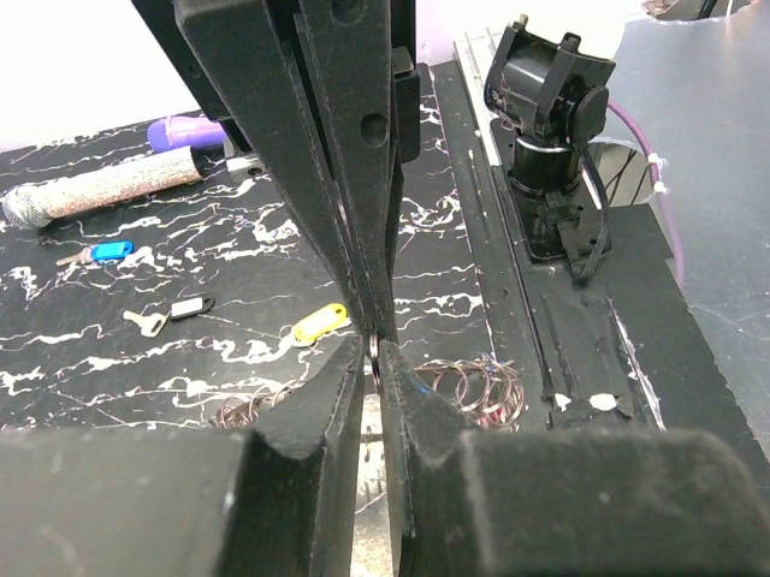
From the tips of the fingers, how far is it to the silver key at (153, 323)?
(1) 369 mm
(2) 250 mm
1
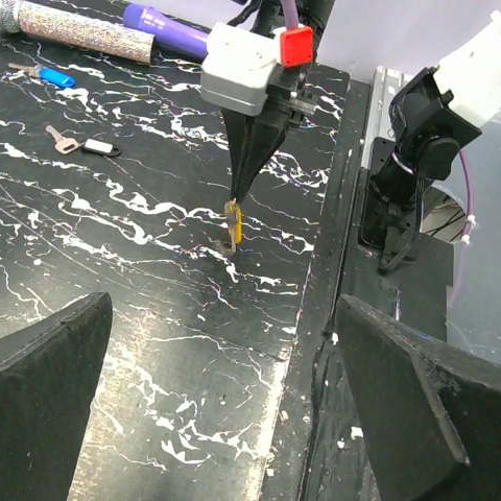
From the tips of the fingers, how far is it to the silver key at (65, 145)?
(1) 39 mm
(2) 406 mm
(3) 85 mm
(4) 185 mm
2
